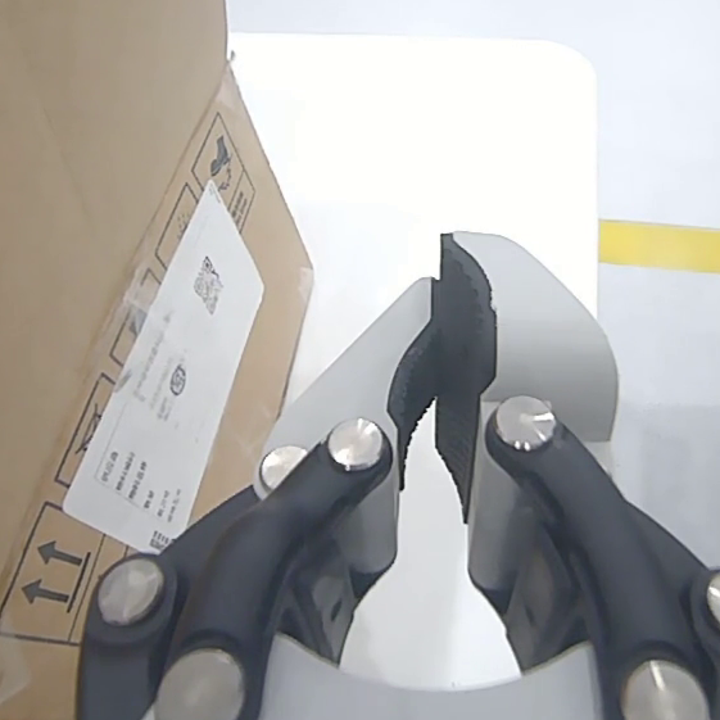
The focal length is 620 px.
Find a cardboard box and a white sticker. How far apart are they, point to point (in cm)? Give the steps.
Cardboard box: at (16, 128), depth ≈ 12.0 cm
White sticker: at (136, 481), depth ≈ 20.9 cm
Offset in the image plane ≈ 9.9 cm
Depth offset = 20.9 − 12.0 = 8.9 cm
Total distance = √(offset in the image plane² + depth offset²) = √(9.9² + 8.9²) = 13.3 cm
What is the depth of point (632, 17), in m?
1.511
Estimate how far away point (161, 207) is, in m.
0.201
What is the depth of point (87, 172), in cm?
15.3
